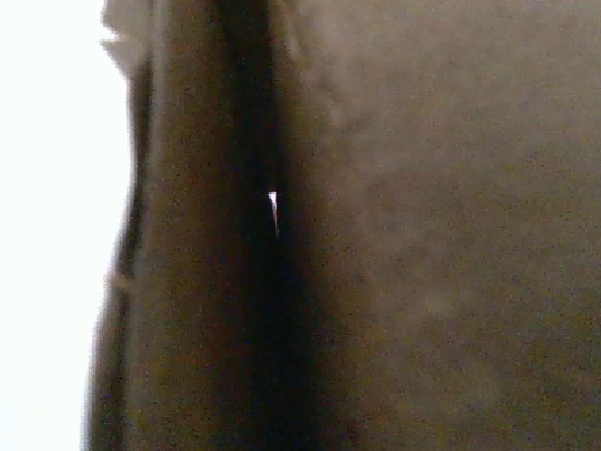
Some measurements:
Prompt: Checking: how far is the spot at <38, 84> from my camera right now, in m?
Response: 0.196

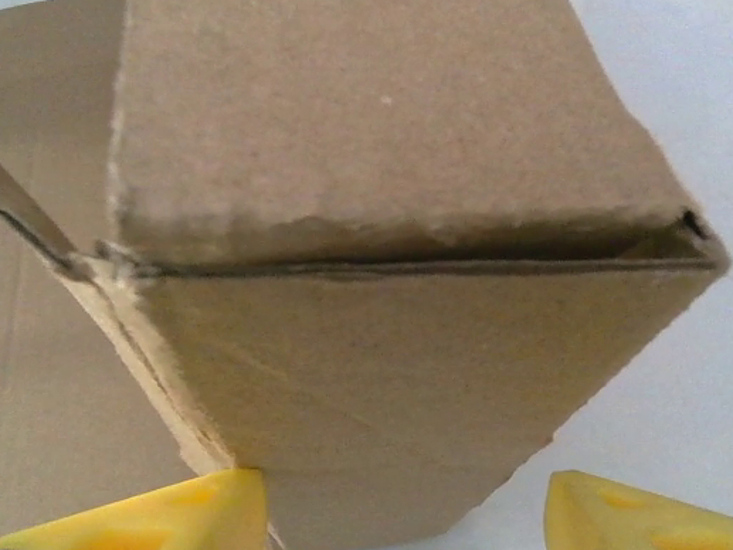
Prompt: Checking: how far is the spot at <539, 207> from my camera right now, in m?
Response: 0.053

